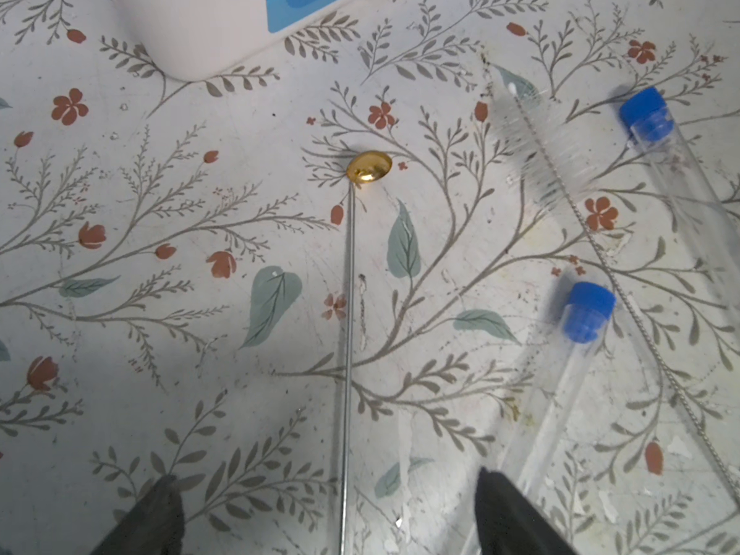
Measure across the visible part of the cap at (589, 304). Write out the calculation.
Real size ≈ 2.3 cm
Edges: (574, 341), (598, 285)
Apparent size = √((598 - 574)² + (341 - 285)²) = 61 px
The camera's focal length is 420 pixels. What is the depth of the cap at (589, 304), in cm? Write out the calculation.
Depth = focal length × real size / apparent size = 420 × 2.3 / 61 = 15.8 cm
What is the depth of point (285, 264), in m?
0.174
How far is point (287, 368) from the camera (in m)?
0.164
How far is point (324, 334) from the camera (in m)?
0.168
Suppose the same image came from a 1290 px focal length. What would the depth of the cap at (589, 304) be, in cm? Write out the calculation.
Depth = focal length × real size / apparent size = 1290 × 2.3 / 61 = 48.6 cm
